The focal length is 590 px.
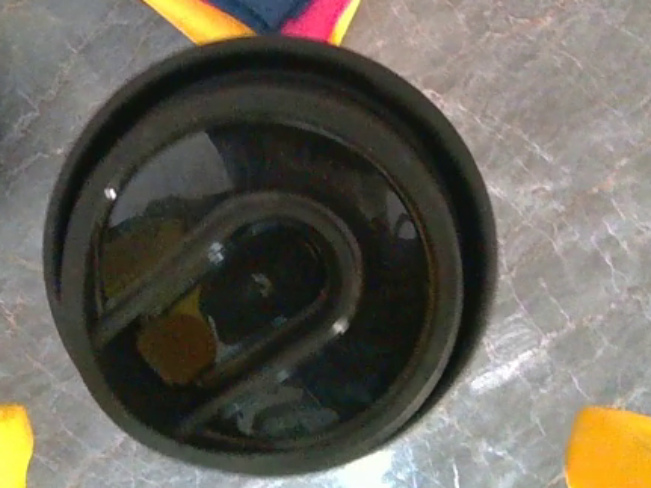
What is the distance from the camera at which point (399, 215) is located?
3.94 inches

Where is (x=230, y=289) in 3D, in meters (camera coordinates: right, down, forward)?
(-0.017, 0.008, 0.103)

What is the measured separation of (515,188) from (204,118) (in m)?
0.15

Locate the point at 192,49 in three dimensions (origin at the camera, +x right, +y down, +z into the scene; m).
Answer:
(-0.024, -0.035, 0.105)

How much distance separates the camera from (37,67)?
0.21 meters

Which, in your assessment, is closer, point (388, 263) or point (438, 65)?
point (388, 263)

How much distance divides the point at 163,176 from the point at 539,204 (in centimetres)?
16.4

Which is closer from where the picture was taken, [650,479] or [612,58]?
[650,479]

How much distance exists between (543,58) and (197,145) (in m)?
0.16

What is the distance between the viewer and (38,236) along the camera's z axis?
0.23 metres

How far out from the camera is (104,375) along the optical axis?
0.10 meters

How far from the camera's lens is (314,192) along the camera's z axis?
0.10 metres

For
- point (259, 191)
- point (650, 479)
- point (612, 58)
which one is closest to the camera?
point (650, 479)

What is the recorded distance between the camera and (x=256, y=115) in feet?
0.31

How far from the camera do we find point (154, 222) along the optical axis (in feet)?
0.33

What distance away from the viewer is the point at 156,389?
107 millimetres

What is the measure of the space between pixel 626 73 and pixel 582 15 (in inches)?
1.02
